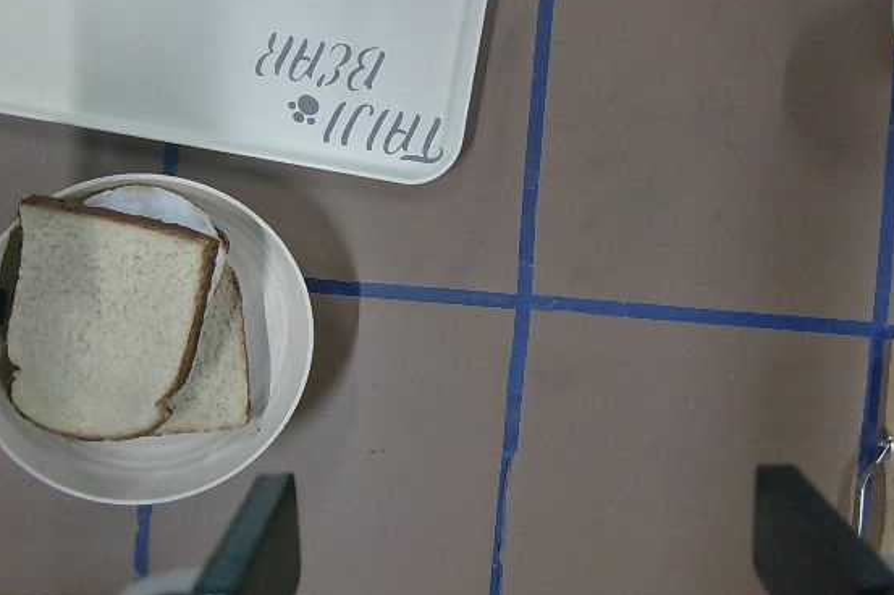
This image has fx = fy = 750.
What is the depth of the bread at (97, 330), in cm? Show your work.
Physical span ≈ 14.2 cm
Edge pixels: (76, 436), (121, 214)
Apparent span = √((121 − 76)² + (436 − 214)²) = 227 px
Distance from the camera = focal length × physical span ÷ apparent span = 750 × 14.2 ÷ 227 = 46.9 cm
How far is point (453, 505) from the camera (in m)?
0.508
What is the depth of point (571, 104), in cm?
50.1
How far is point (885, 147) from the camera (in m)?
0.497
